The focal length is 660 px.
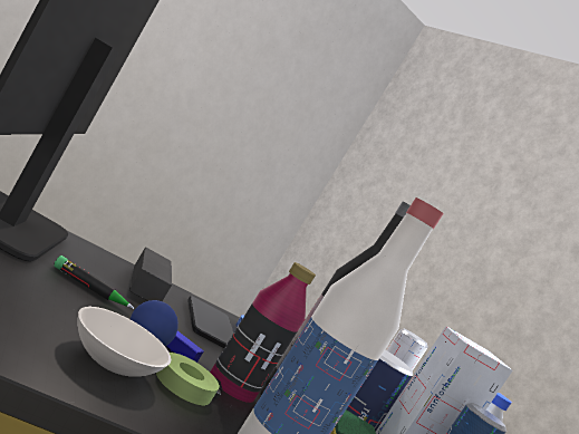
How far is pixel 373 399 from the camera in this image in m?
0.922

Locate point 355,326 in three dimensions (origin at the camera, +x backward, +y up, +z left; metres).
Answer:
(-0.614, -0.101, -0.060)

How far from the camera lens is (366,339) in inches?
24.25

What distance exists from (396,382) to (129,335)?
0.399 m

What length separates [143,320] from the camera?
2.389 ft

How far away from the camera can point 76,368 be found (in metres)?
0.602

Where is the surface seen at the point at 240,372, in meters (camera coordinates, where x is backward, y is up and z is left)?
(-0.772, -0.183, 0.058)

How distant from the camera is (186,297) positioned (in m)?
1.070

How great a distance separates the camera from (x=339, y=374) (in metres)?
0.617

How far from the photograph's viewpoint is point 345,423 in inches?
33.26

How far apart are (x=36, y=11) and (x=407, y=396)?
0.651 metres

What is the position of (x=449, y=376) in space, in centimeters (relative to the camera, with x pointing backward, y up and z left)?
(-84.1, -19.9, -19.7)

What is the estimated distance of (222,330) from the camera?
0.977 m

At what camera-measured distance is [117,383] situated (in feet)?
2.052
